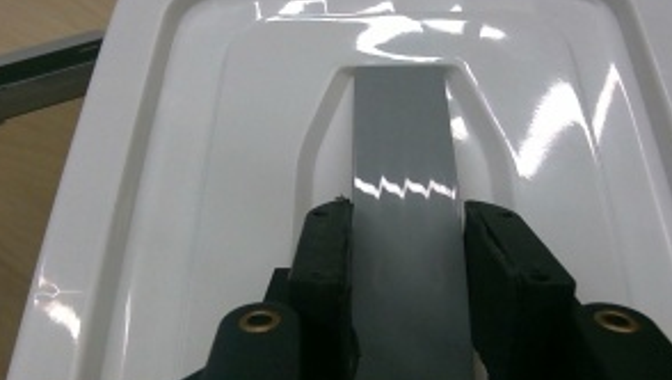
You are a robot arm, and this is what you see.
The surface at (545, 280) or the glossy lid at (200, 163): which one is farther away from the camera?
the glossy lid at (200, 163)
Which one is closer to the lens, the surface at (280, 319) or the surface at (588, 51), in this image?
the surface at (280, 319)
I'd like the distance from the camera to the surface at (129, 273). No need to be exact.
12 centimetres
